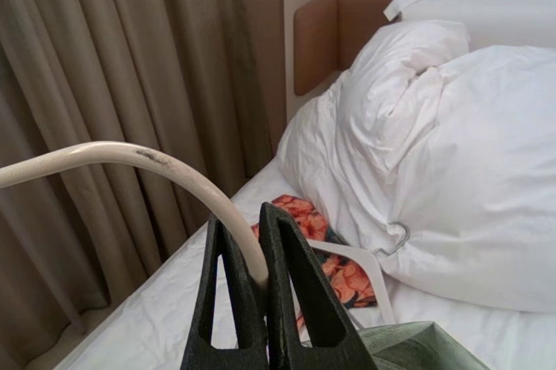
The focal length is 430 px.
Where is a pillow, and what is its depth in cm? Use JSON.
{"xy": [472, 151], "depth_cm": 85.9}
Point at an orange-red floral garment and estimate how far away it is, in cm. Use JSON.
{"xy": [346, 275], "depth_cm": 102.4}
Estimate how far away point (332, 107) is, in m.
1.23
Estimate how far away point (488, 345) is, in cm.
84.8
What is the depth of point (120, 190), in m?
1.77
